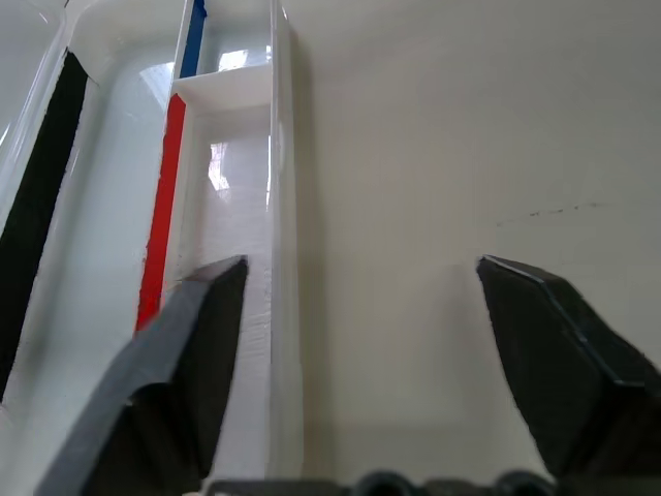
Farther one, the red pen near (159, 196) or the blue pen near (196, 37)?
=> The blue pen
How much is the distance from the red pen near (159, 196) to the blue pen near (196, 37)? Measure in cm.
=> 7 cm
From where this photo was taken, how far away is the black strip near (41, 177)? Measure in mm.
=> 144 mm
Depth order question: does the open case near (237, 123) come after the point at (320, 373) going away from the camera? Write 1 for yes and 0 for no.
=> 1
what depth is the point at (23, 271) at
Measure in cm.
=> 13 cm
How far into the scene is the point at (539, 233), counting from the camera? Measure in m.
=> 0.11 m
